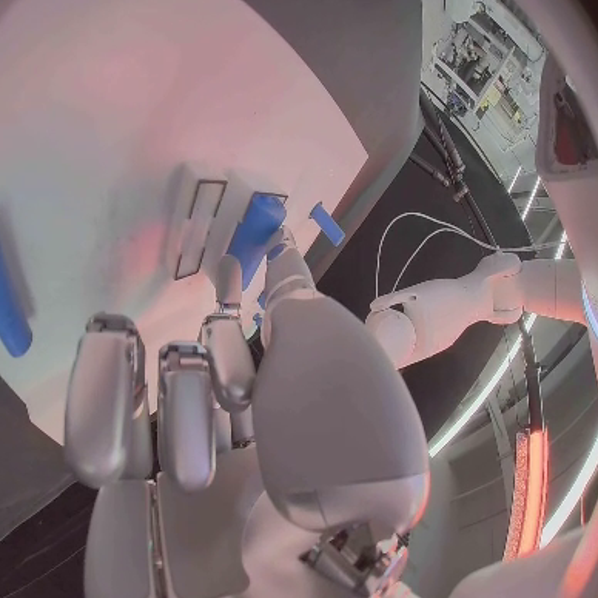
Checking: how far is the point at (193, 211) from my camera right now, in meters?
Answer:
0.089
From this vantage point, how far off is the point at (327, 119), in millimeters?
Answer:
147
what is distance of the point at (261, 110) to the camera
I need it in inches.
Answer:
3.7
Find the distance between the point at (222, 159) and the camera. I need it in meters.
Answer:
0.098
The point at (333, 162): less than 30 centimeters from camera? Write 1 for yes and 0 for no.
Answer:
1
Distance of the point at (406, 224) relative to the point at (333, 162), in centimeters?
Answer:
57.4
